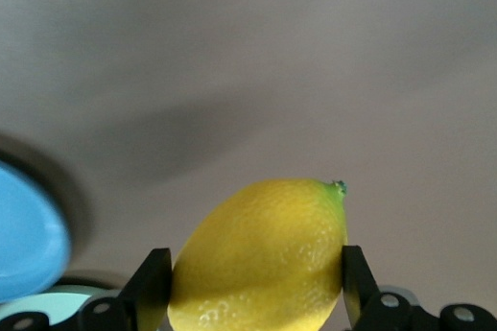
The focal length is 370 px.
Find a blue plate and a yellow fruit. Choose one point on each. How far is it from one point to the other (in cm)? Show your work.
Blue plate: at (20, 230), depth ≈ 37.6 cm
Yellow fruit: at (256, 273), depth ≈ 13.5 cm
Offset across the image ≈ 26.4 cm
Depth offset = 37.6 - 13.5 = 24.1 cm
Total distance = sqrt(offset across the image^2 + depth offset^2) = sqrt(26.4^2 + 24.1^2) = 35.7 cm
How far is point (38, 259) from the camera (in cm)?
39.3
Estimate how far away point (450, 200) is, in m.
0.401
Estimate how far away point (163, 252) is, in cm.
14.6
